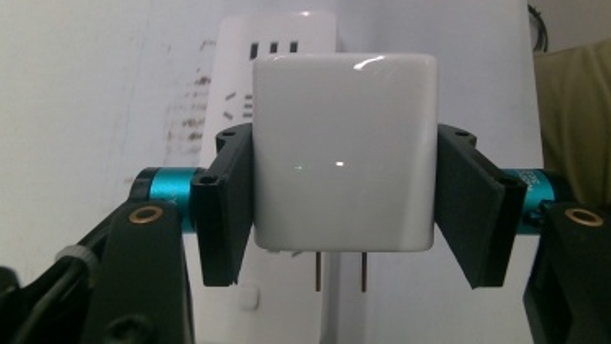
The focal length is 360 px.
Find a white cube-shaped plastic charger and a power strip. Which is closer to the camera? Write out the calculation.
White cube-shaped plastic charger: at (346, 104), depth ≈ 8.8 cm
Power strip: at (269, 312), depth ≈ 19.9 cm
Compare the depths: 8.8 < 19.9
Closer to the camera: white cube-shaped plastic charger
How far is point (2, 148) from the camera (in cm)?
29.7
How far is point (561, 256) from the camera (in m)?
0.062
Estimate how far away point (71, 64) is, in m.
0.308
